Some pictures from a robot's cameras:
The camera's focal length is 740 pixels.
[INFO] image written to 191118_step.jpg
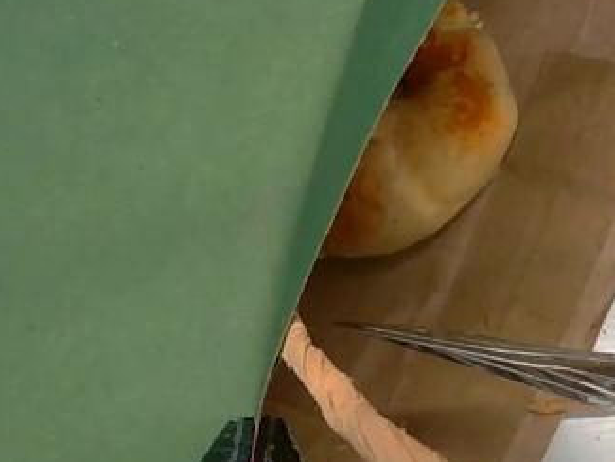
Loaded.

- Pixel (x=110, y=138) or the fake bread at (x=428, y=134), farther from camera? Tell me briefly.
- That would be the fake bread at (x=428, y=134).
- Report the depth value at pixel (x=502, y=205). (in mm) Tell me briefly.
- Roughly 244mm.
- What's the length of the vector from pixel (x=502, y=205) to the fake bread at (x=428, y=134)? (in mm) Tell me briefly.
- That's roughly 36mm.
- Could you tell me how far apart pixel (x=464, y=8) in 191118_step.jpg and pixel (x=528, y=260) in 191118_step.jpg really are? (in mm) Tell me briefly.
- I get 86mm.
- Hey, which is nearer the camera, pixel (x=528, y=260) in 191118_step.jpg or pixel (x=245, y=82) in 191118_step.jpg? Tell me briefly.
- It looks like pixel (x=245, y=82) in 191118_step.jpg is nearer.
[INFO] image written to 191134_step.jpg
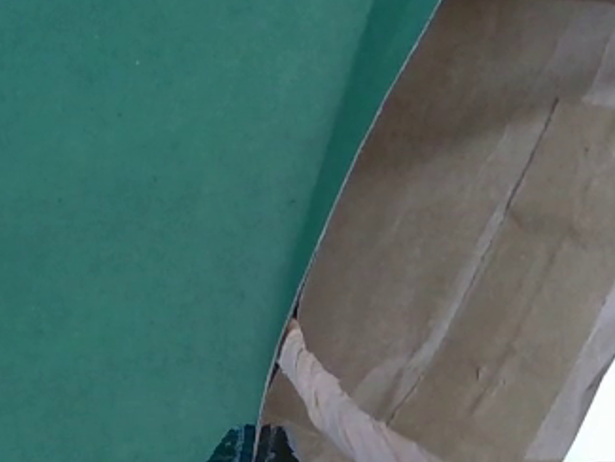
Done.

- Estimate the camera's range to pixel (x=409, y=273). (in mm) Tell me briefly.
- 242mm, roughly.
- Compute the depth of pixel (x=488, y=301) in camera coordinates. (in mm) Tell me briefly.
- About 237mm from the camera.
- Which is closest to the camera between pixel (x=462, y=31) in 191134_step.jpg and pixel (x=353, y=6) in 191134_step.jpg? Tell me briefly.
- That would be pixel (x=353, y=6) in 191134_step.jpg.
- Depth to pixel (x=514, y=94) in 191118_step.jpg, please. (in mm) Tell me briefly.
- Depth: 243mm.
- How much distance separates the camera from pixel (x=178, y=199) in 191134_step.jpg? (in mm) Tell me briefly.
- Roughly 175mm.
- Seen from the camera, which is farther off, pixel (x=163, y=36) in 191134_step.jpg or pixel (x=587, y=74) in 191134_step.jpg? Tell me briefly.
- Probably pixel (x=587, y=74) in 191134_step.jpg.
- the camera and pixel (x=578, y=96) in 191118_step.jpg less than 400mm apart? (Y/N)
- Y
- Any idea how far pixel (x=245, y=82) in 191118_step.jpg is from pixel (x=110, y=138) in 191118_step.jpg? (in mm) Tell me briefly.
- The distance is about 37mm.
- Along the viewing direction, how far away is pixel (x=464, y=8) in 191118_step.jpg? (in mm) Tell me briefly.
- Close to 252mm.
